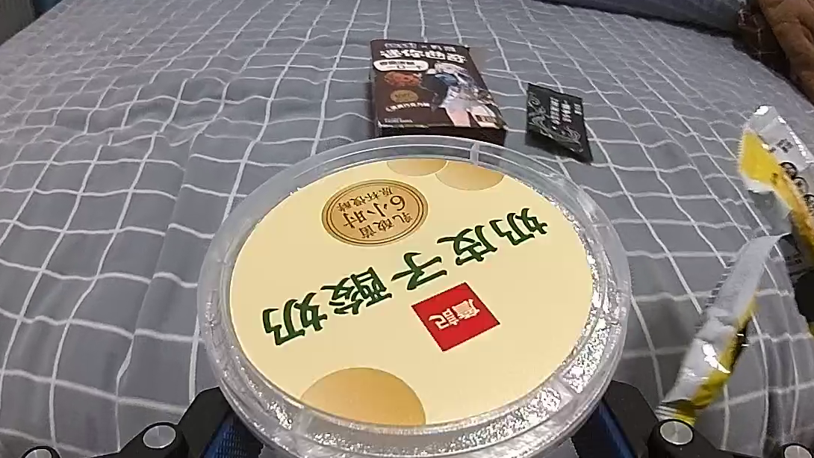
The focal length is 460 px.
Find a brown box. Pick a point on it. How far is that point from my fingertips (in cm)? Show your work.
Where the fingertips would meet: pixel (414, 353), depth ≈ 13.1 cm
Brown box: pixel (435, 87), depth ≈ 34.1 cm
Ahead = object depth - fingertip depth = 34.1 - 13.1 = 21.0 cm
Right of the fingertips ≈ 1.6 cm
Down from the fingertips ≈ -14.7 cm
Distance = √(ahead² + right² + down²) = √(21.0² + 1.6² + (-14.7)²) = 25.7 cm
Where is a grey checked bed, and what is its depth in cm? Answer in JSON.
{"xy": [122, 161], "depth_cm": 30.9}
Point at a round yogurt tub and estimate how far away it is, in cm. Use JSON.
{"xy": [413, 296], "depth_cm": 8.2}
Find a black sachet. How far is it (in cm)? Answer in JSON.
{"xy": [558, 120], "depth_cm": 41.0}
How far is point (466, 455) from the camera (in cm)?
6.4
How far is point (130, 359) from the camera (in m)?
0.20
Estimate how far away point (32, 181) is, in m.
0.28
